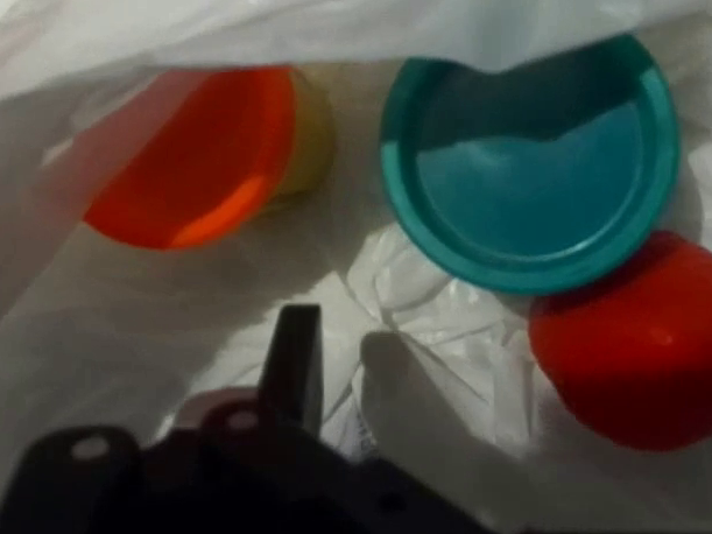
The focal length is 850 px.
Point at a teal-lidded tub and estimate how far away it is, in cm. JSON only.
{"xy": [529, 177], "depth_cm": 15.0}
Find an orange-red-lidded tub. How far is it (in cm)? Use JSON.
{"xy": [203, 166], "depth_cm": 15.9}
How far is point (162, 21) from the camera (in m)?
0.12
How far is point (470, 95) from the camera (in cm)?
15.2
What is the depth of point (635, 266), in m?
0.16
